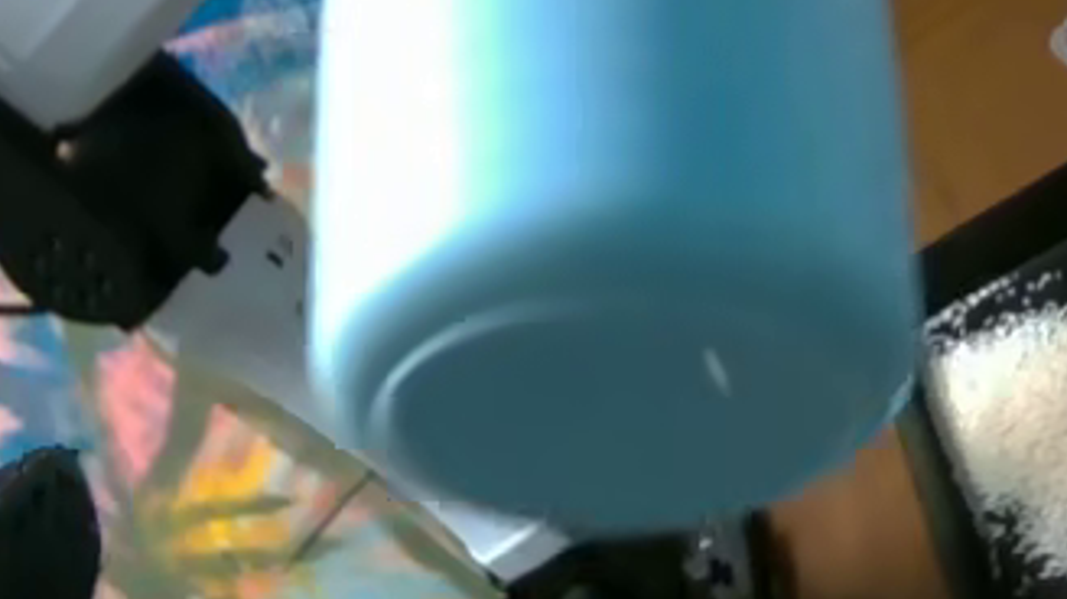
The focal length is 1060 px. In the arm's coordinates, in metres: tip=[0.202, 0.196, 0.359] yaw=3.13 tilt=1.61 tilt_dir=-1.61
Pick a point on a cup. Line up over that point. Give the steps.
Cup: at (613, 86)
Where the gripper would land: (583, 532)
Offset right in the image ≈ 0.027 m
Offset up in the image ≈ 0.010 m
Image right, in the arm's axes = (cos(yaw), sin(yaw)) = (cos(3.13), sin(3.13)) = (-1.000, 0.012)
Image up, in the arm's axes = (-sin(yaw), cos(yaw)) = (-0.012, -1.000)
Move = offset right × image right + offset up × image up = 0.027 × (-1.000, 0.012) + 0.010 × (-0.012, -1.000) = (-0.027, -0.010) m
New position = tip + move = (0.202, 0.196) + (-0.027, -0.010) = (0.175, 0.186) m
Length of the move = √((-0.027)² + (-0.010)²) = 0.029 m
Lined up before moving (within 0.02 m)? 0.029 ≥ 0.02, so no
